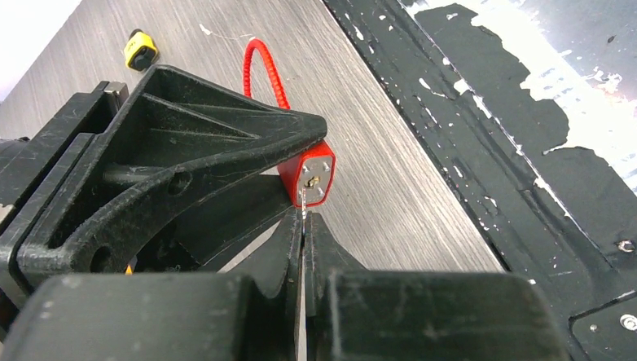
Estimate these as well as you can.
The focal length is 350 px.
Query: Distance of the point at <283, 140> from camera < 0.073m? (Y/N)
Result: N.
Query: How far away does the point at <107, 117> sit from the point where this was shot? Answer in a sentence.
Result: The photo places the point at <107, 117> at a depth of 0.14m.
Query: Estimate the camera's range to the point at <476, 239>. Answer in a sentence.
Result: Measured from the camera, the point at <476, 239> is 0.31m away.
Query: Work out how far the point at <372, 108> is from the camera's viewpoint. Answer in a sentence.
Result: The point at <372, 108> sits 0.36m from the camera.
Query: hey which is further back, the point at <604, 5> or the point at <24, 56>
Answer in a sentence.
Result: Comparing how far the point at <604, 5> and the point at <24, 56> are from the camera, the farther is the point at <24, 56>.
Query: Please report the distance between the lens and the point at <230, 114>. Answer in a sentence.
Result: The point at <230, 114> lies at roughly 0.15m from the camera.
